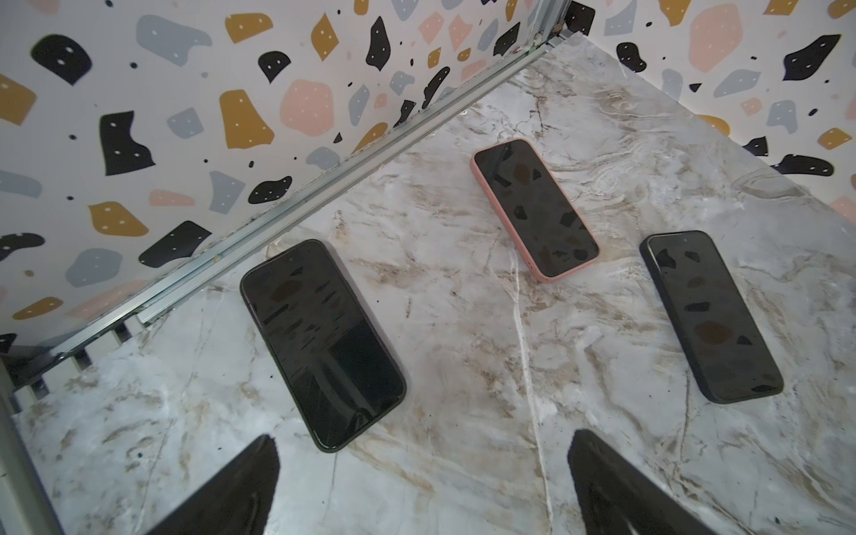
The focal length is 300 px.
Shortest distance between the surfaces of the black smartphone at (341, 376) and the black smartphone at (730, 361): 245 mm
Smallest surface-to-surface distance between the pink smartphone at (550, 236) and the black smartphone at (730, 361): 46 mm
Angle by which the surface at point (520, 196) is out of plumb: 89°
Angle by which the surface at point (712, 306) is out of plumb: 89°
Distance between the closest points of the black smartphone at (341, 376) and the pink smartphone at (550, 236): 145 mm
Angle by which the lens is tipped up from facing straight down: 27°
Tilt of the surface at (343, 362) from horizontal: 1°
